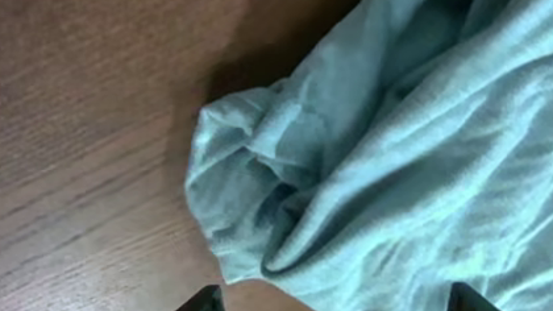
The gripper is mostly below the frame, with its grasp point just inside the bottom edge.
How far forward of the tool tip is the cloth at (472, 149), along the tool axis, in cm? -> About 6.4 cm.
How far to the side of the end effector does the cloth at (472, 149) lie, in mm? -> 47 mm right.
